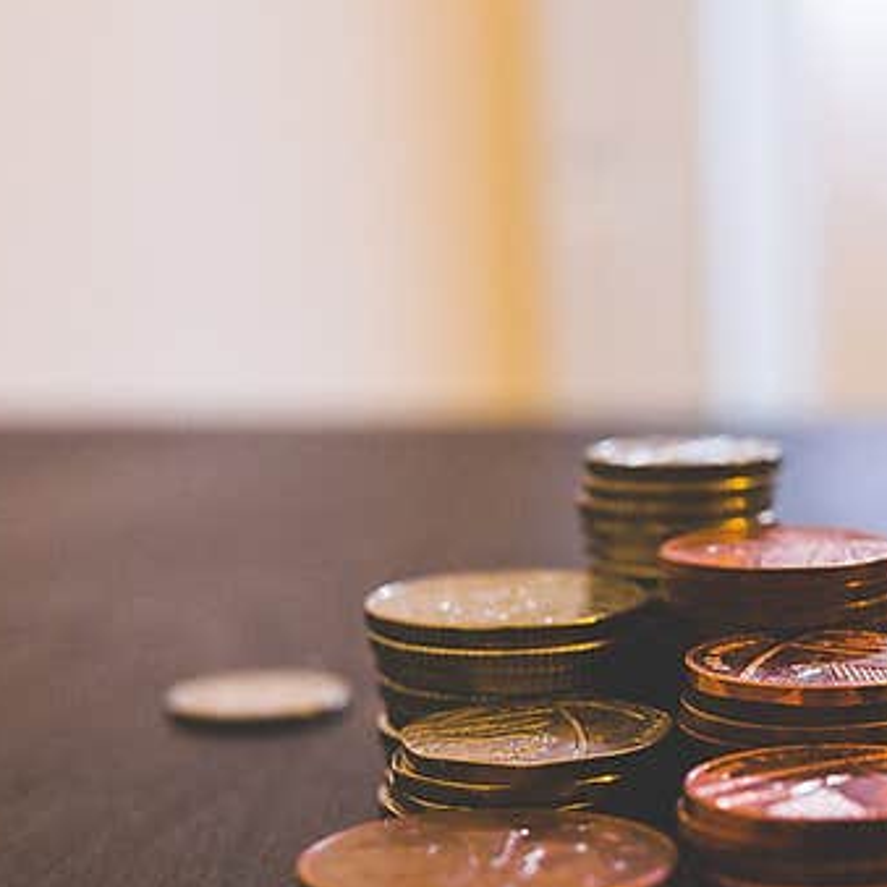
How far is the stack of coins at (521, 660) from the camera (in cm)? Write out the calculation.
Opposite edges: (368, 650), (646, 600)
Actual size ~ 2.0 cm
Apparent size = sqrt((646 - 368)**2 + (650 - 600)**2) = 282 px
Focal length ~ 2960 px
Depth = focal length * actual size / apparent size = 2960 * 2.0 / 282 = 21.0 cm
